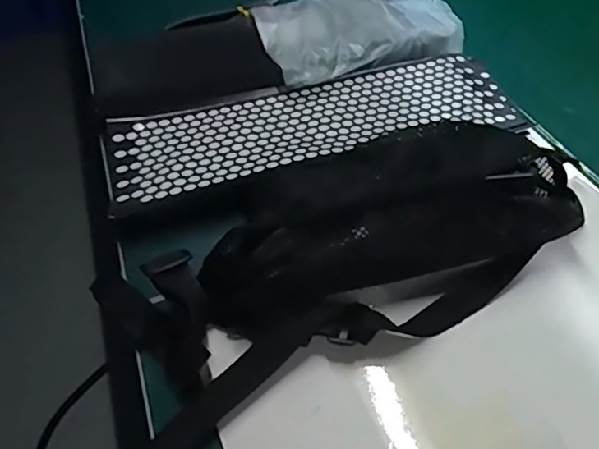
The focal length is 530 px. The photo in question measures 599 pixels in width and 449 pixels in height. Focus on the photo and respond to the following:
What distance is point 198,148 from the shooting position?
1.612ft

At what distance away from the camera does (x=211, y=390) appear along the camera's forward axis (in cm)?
34.0

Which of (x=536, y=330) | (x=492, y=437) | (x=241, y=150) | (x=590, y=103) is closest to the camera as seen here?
(x=492, y=437)

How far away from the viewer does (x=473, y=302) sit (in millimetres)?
364

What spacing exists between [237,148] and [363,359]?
0.229m

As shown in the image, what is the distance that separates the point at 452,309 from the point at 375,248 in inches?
2.72

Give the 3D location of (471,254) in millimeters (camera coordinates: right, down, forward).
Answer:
(125, 21, 374)

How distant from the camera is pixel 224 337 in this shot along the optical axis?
1.222 ft

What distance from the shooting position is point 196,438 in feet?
1.075

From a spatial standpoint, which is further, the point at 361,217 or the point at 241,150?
the point at 241,150

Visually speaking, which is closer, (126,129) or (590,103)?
(126,129)

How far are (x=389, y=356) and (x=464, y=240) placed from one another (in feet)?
0.328

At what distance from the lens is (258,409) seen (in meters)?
0.333

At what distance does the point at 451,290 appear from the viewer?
366 mm

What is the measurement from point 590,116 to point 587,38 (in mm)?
215

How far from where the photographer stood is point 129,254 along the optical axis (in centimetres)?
43.3

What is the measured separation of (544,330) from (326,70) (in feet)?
1.047

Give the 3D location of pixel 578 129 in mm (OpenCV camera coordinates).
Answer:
(793, -272, 1431)

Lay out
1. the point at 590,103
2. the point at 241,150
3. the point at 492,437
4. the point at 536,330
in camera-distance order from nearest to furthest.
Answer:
the point at 492,437, the point at 536,330, the point at 241,150, the point at 590,103

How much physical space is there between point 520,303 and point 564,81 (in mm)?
1288

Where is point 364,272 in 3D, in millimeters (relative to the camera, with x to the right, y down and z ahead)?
(47, 34, 377)

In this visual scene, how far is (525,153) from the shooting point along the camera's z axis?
0.392m

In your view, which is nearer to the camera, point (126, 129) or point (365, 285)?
point (365, 285)
